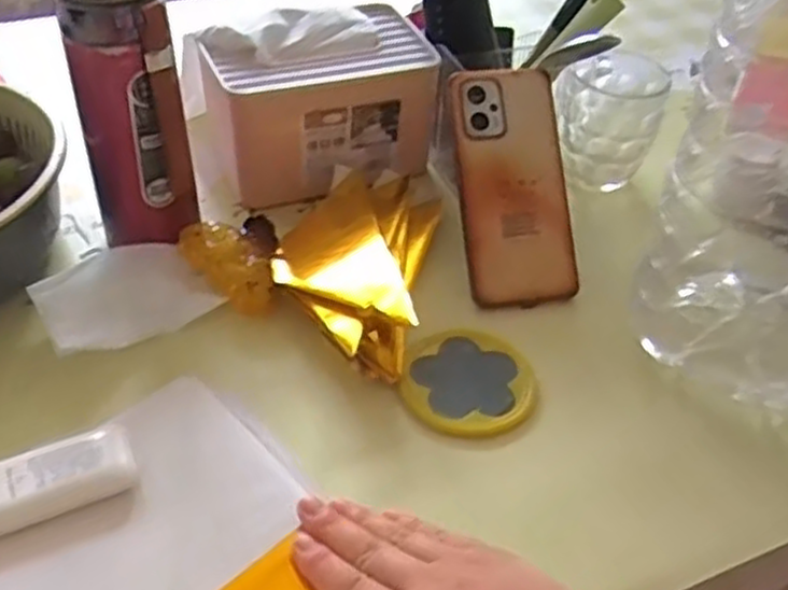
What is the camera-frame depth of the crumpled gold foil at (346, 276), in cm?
55.7
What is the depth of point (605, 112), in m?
0.624
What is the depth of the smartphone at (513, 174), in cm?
57.1
